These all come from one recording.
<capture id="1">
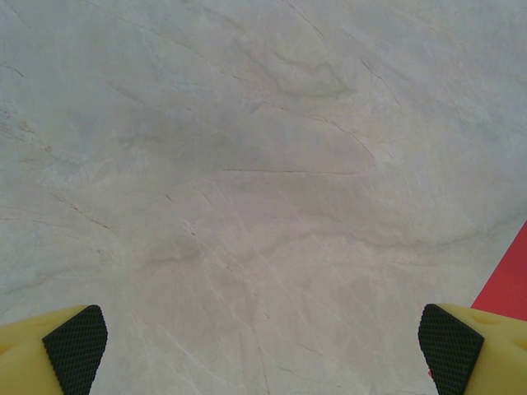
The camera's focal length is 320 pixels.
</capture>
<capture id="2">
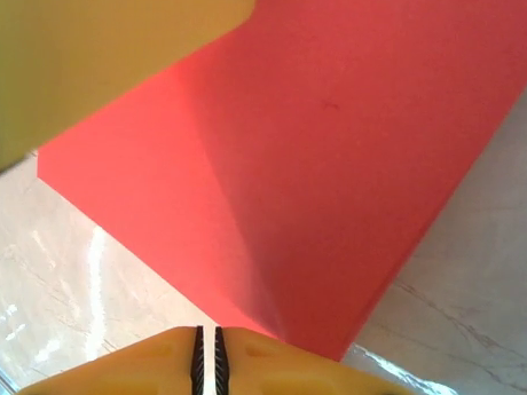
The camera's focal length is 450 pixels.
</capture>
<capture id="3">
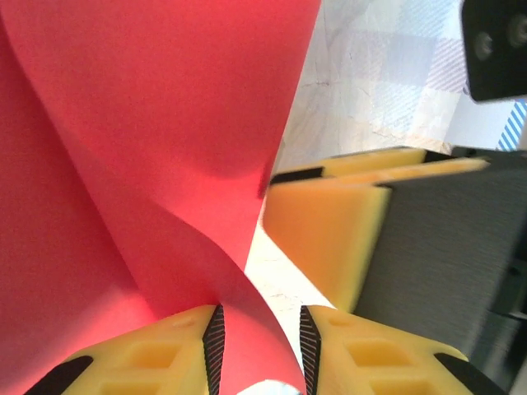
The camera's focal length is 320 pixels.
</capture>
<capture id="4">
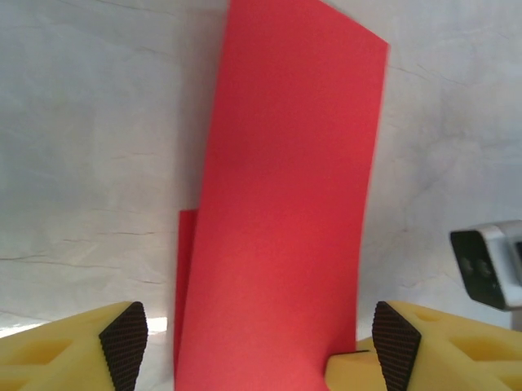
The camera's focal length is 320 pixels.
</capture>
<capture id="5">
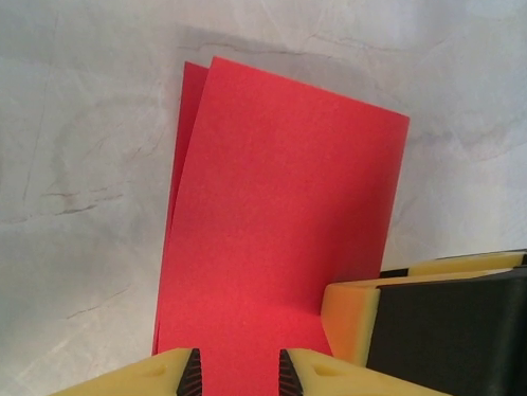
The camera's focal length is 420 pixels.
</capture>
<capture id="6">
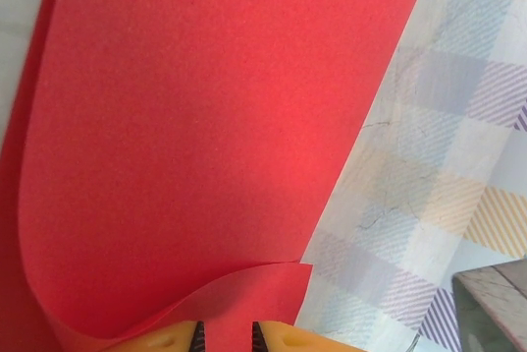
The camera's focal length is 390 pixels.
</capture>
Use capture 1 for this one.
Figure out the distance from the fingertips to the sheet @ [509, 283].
0.268 metres
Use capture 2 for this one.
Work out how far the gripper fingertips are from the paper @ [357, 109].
0.056 metres
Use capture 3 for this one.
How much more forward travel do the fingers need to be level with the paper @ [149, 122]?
0.015 metres
